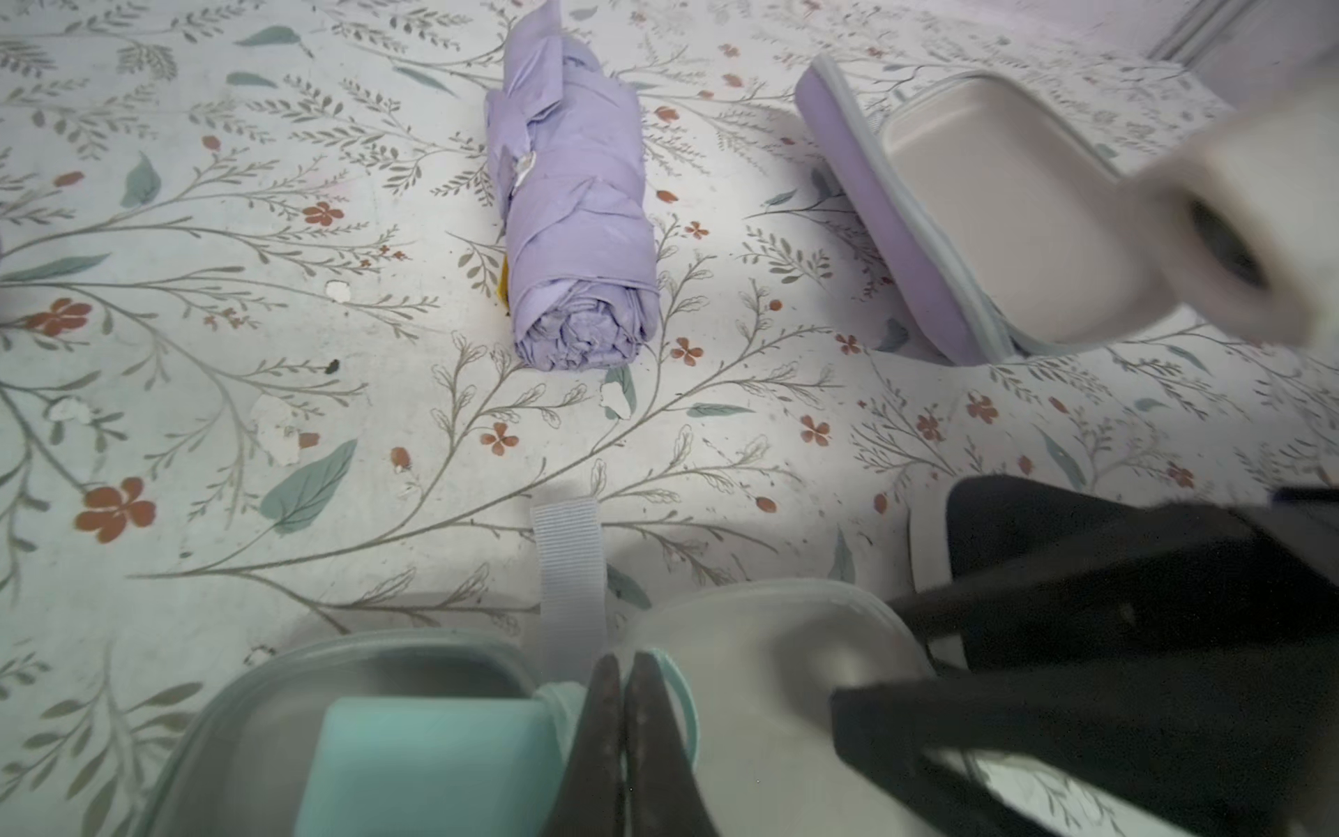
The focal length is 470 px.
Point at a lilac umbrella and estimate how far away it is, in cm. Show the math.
Position in the image: (565, 117)
Opposite edges: (498, 192), (644, 177)
Span in the image = √((644 - 498)² + (192 - 177)²) = 147 px
Actual span ≈ 5.8 cm
Distance from the camera = focal length × actual span / span in the image = 470 × 5.8 / 147 = 18.5 cm
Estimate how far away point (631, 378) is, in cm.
18.6
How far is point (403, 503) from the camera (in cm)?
14.8
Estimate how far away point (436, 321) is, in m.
0.18
